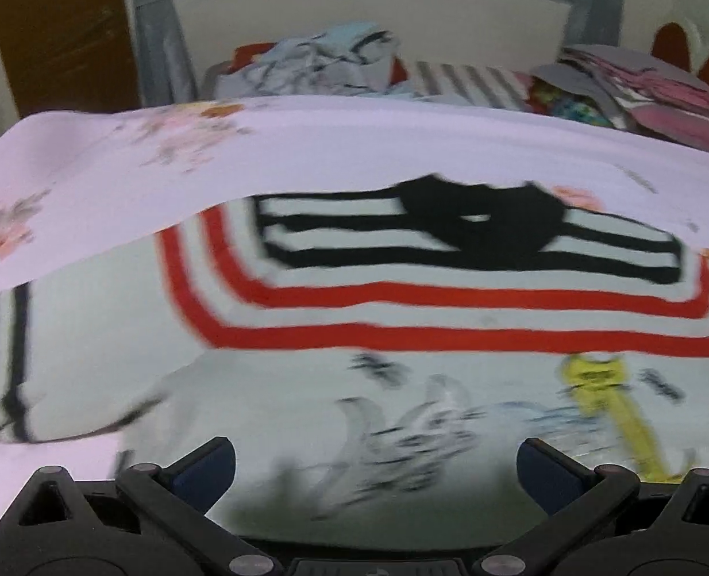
Question: Looking at this photo, is point x=353, y=357 farther from the camera than point x=511, y=189?
Answer: no

Question: What's the camera-distance offset of point x=556, y=308 beyond point x=122, y=400, in millimetres? Leave out the unit.
Answer: 53

Question: Q: distance between point x=556, y=308 and point x=511, y=189, in millimetres? Leave out the unit.
Answer: 144

